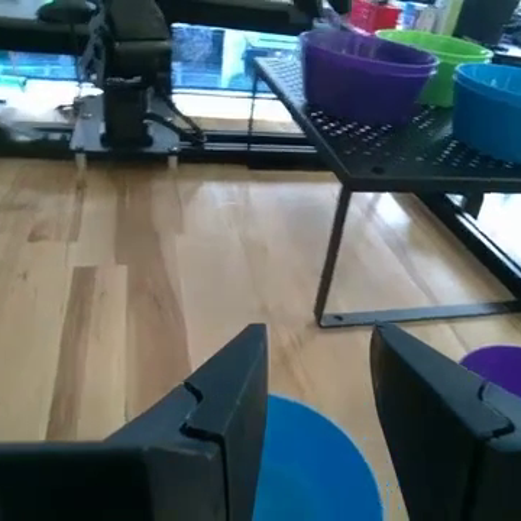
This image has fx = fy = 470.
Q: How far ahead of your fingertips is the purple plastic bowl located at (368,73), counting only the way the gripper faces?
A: 296 mm
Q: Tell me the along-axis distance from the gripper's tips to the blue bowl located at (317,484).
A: 101 mm
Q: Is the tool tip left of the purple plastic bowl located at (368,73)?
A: yes
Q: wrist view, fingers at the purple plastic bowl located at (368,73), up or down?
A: up
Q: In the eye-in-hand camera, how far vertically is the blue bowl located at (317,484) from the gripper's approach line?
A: down: 146 mm
